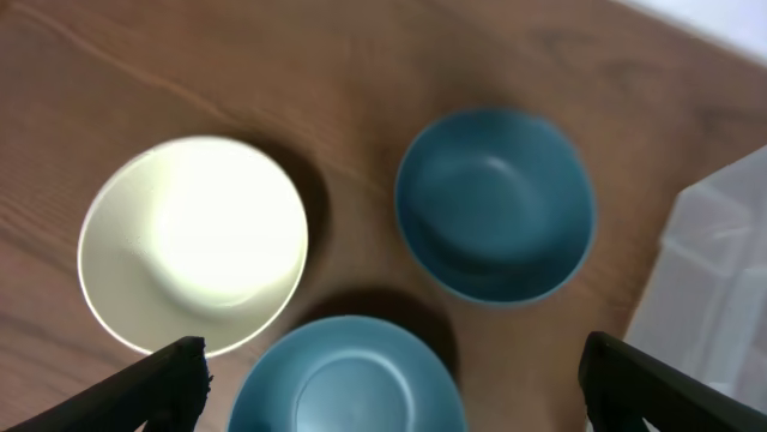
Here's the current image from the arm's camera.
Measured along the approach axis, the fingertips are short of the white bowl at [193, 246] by 23.4 cm.
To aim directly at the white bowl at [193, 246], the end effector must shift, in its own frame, down.
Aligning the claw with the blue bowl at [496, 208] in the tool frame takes 11.0 cm to the right and 9.0 cm down.
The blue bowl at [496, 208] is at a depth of 38.5 cm.
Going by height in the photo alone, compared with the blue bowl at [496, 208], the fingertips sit lower.
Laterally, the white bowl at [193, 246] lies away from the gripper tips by 17.5 cm to the left.
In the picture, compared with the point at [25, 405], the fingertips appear higher.
